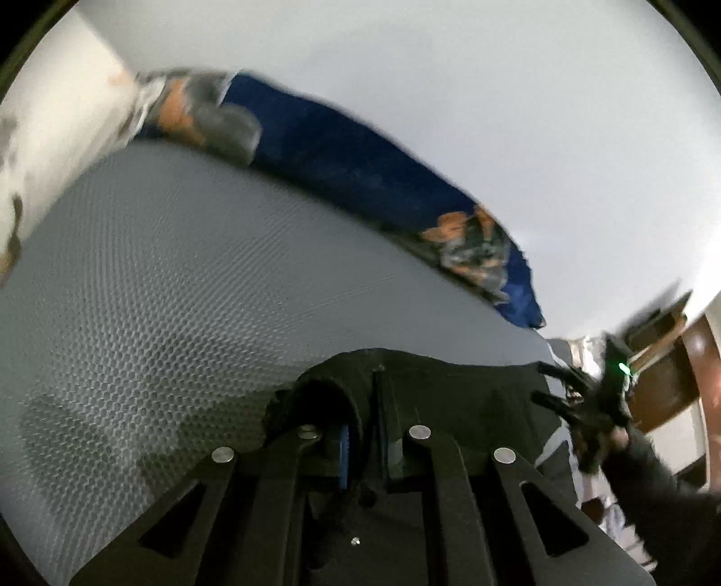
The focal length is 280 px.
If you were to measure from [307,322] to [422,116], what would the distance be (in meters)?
0.341

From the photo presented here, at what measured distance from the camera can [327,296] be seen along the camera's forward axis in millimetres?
260

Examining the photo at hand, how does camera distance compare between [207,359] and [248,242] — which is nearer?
[207,359]

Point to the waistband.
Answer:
(325, 392)

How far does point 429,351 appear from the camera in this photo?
319 millimetres

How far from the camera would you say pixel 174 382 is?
0.137m

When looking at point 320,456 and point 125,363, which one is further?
point 125,363

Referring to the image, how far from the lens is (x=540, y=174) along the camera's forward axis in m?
0.414

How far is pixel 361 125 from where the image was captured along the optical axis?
0.288 metres

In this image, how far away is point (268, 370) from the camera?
0.602ft

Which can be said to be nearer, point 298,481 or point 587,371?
point 298,481

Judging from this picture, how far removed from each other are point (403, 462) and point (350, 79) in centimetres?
40.9

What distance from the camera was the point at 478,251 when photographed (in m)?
0.440

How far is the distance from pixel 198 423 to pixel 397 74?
43.9 centimetres

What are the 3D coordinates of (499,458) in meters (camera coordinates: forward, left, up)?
(0.061, -0.039, -0.043)

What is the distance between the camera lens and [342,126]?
0.276 m

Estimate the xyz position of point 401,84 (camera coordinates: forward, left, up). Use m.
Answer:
(0.295, -0.058, 0.305)

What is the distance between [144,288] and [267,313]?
9.8cm
